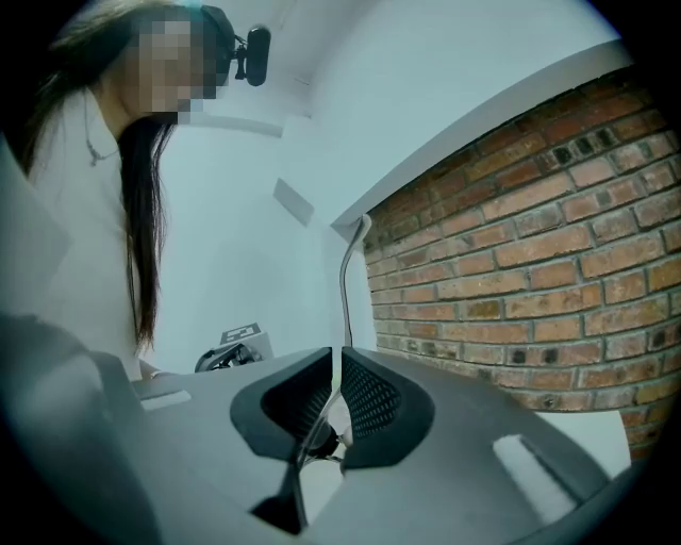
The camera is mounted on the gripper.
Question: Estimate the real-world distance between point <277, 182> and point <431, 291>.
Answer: 29.9 inches

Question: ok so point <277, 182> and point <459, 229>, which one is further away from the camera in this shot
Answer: Point <277, 182>

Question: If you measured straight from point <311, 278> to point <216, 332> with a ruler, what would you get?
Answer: 16.7 inches

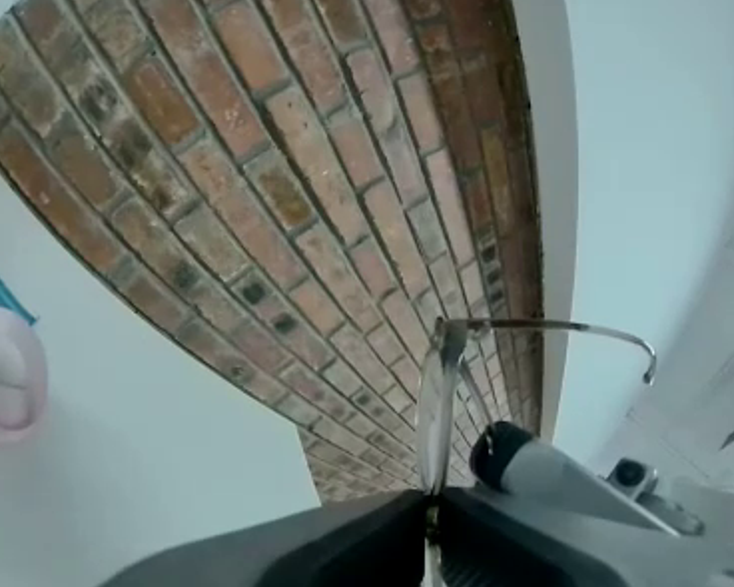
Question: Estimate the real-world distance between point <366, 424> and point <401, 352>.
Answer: 9.3 inches

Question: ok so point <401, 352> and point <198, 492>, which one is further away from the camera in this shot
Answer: Point <401, 352>

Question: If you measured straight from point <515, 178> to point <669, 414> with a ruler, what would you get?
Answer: 70.6 inches

